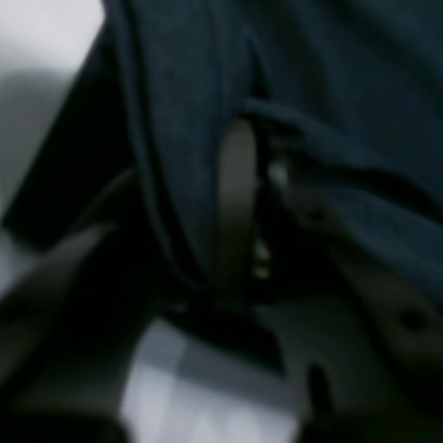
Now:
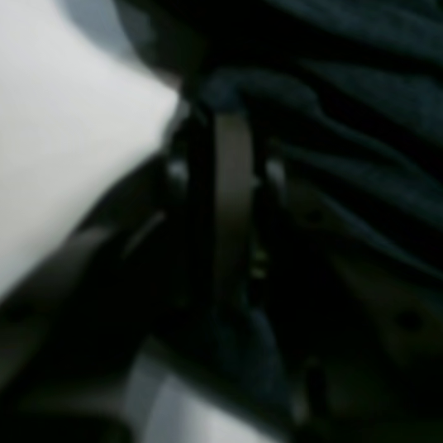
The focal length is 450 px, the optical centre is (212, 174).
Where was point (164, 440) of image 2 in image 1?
hidden
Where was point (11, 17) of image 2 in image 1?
out of view
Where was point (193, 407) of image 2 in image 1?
hidden
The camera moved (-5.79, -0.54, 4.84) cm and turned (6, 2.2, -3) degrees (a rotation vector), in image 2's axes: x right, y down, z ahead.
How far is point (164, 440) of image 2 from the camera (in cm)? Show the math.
In image 1: hidden, so can't triangulate
Depth ≈ 11.0 cm
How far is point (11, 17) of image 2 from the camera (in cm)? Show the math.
In image 1: out of view, so can't triangulate
Depth ≈ 11.7 cm
